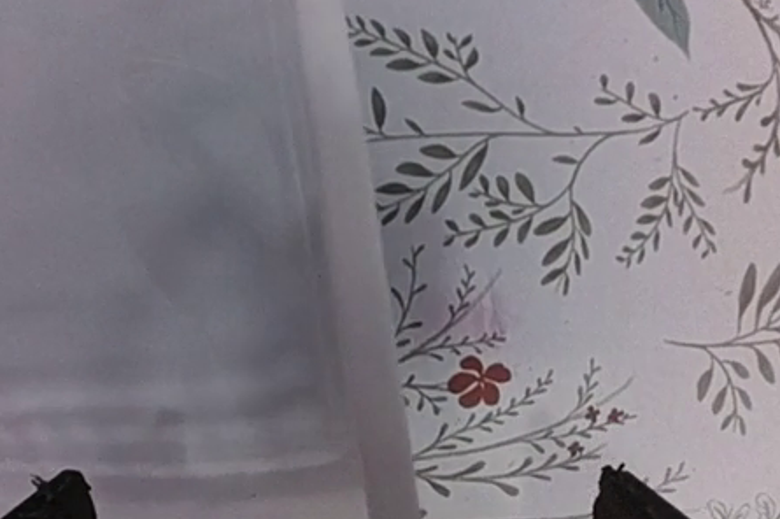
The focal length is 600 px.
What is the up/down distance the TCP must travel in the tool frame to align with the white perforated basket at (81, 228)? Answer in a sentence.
To line the gripper up with the white perforated basket at (81, 228) in its own frame, it must move 1.7 centimeters up.

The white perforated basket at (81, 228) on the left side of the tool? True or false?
true

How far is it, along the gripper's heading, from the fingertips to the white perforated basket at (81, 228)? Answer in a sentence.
The gripper's remaining advance to be level with the white perforated basket at (81, 228) is 7.3 centimeters.

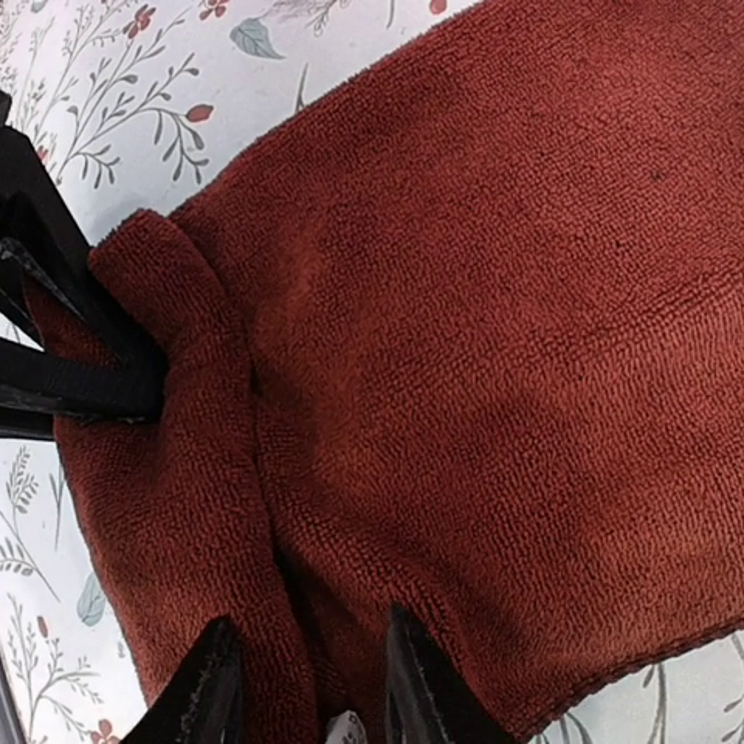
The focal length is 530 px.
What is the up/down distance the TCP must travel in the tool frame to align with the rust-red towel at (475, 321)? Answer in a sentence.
To line the gripper up with the rust-red towel at (475, 321) in its own frame, it must move 5.3 centimeters up.

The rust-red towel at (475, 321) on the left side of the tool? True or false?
false

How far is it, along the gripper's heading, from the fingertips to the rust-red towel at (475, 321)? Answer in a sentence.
The gripper's remaining advance to be level with the rust-red towel at (475, 321) is 3.2 centimeters.

